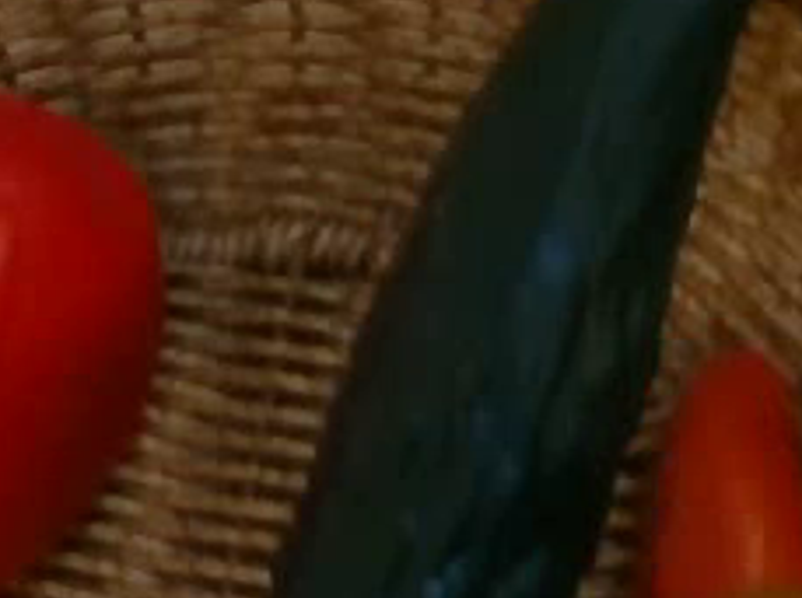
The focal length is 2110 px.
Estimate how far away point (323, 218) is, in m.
0.323
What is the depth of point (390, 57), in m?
0.313
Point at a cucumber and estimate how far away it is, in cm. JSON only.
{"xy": [506, 351], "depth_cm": 22.8}
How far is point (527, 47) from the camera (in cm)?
23.9
